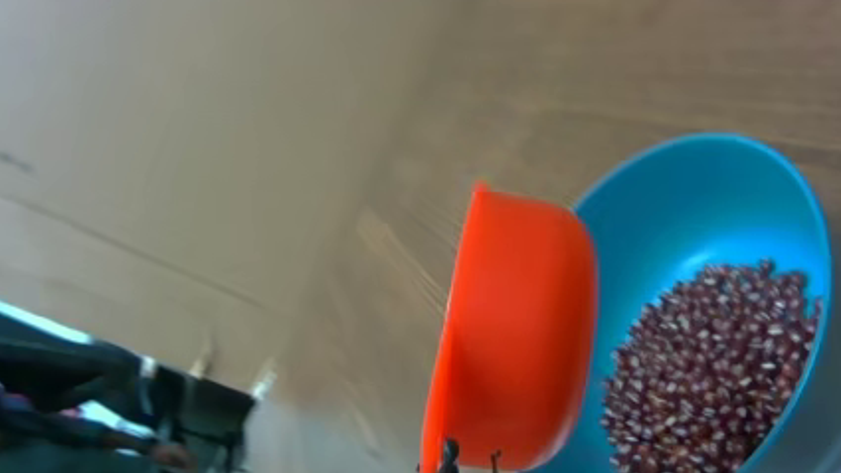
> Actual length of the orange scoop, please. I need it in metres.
0.052 meters
